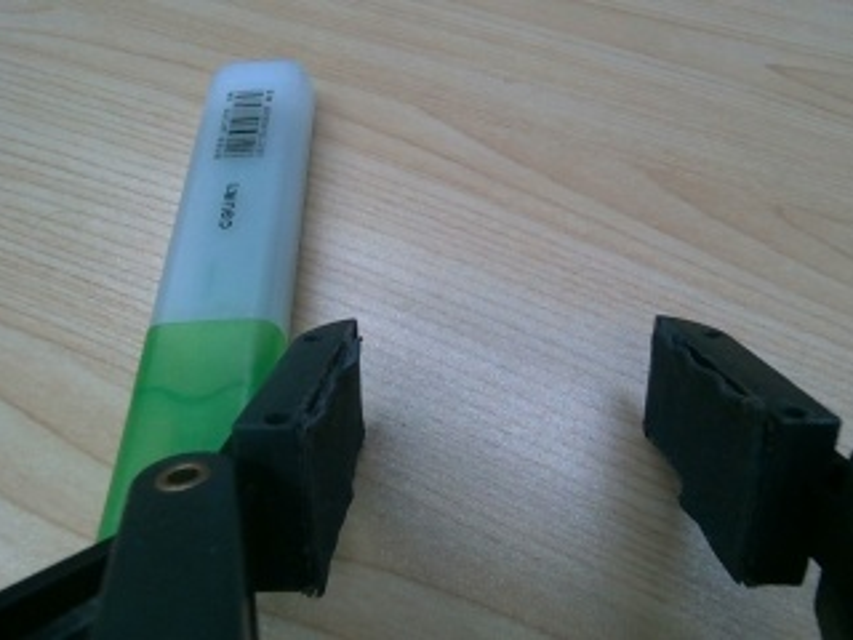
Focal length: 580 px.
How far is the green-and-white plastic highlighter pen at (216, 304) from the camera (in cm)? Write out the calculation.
Physical span ≈ 2.5 cm
Opposite edges: (160, 290), (290, 323)
Span in pixels = √((290 - 160)² + (323 - 290)²) = 134 px
Depth = focal length · physical span / span in pixels = 580 · 2.5 / 134 = 10.8 cm
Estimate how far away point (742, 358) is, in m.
0.077
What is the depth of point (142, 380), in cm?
10.1
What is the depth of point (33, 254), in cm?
13.1
